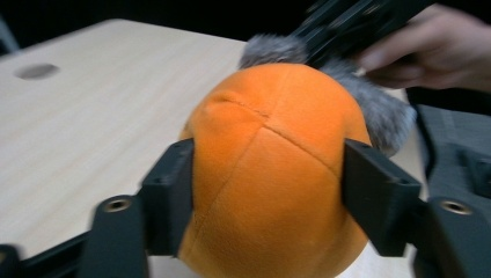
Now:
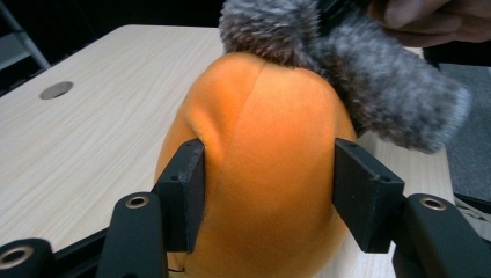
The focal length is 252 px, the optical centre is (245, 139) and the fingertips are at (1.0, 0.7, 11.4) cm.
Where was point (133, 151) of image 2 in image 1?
[122, 140]
